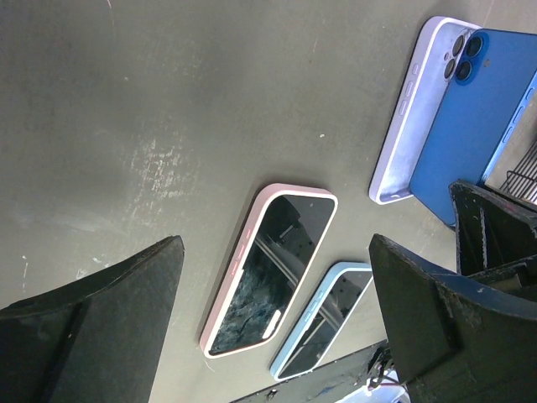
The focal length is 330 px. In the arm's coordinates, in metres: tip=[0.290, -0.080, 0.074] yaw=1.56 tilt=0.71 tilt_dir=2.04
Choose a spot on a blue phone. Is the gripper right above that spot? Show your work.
Blue phone: pixel (489, 92)
Going straight down, the gripper lands at: (211, 189)
Error right in the picture ≈ 0.208 m
Error up in the picture ≈ 0.032 m
Picture right, in the arm's axes = (cos(yaw), sin(yaw)) = (cos(1.56), sin(1.56)) = (0.011, 1.000)
Picture up, in the arm's axes = (-sin(yaw), cos(yaw)) = (-1.000, 0.011)
Move = error right × picture right + error up × picture up = 0.208 × (0.011, 1.000) + 0.032 × (-1.000, 0.011) = (-0.030, 0.208) m
Goal = tip + move = (0.290, -0.080) + (-0.030, 0.208) = (0.260, 0.128) m
Length of the move = √((-0.030)² + 0.208²) = 0.210 m
Lined up (within 0.02 m)? 0.210 ≥ 0.02, so no
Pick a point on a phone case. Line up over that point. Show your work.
Phone case: pixel (424, 87)
Going straight down, the gripper lands at: (211, 189)
Error right in the picture ≈ 0.190 m
Error up in the picture ≈ 0.031 m
Picture right, in the arm's axes = (cos(yaw), sin(yaw)) = (cos(1.56), sin(1.56)) = (0.011, 1.000)
Picture up, in the arm's axes = (-sin(yaw), cos(yaw)) = (-1.000, 0.011)
Move = error right × picture right + error up × picture up = 0.190 × (0.011, 1.000) + 0.031 × (-1.000, 0.011) = (-0.029, 0.190) m
Goal = tip + move = (0.290, -0.080) + (-0.029, 0.190) = (0.261, 0.110) m
Length of the move = √((-0.029)² + 0.190²) = 0.192 m
Lined up before the move (within 0.02 m)? 0.192 ≥ 0.02, so no
